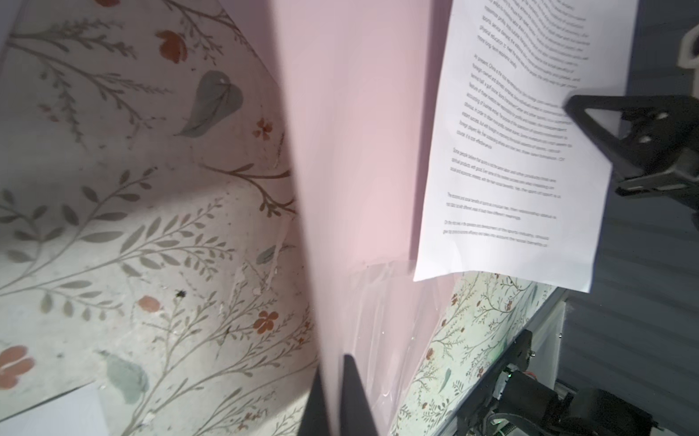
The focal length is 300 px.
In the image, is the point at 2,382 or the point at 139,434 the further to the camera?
the point at 139,434

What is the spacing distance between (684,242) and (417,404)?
50.4 cm

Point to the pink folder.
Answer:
(346, 121)

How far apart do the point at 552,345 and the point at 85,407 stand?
0.732 m

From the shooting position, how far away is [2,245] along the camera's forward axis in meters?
0.097

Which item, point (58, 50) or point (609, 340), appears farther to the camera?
point (609, 340)

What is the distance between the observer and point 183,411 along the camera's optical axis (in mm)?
153

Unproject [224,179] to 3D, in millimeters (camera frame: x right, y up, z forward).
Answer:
(-61, 18, 141)

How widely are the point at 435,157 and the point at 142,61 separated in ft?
0.602

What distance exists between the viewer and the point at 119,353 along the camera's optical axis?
12.8 centimetres

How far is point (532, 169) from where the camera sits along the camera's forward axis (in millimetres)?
271

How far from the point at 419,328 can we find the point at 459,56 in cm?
21.8

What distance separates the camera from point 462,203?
24.5cm

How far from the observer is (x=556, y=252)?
286 millimetres

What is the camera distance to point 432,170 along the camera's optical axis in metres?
0.223

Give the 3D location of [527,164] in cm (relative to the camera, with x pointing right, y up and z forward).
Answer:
(15.5, 4.4, 26.8)

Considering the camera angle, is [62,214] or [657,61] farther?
[657,61]

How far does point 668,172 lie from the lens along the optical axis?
0.232m
